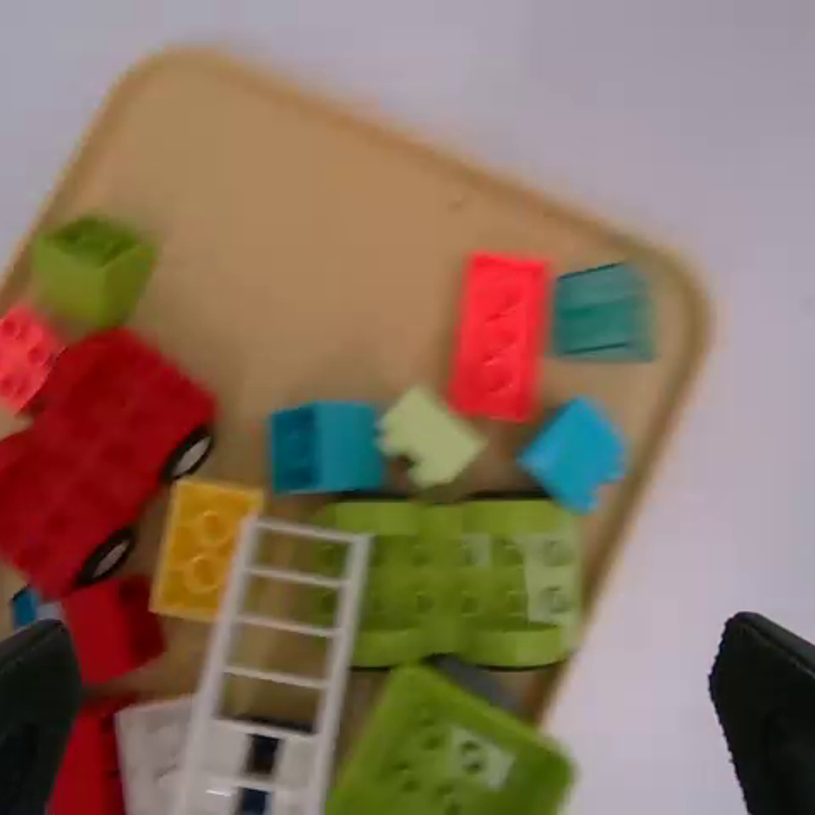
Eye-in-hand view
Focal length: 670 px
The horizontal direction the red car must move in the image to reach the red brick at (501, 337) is right.
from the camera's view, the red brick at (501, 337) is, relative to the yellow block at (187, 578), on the right.
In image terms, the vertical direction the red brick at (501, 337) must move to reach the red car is down.
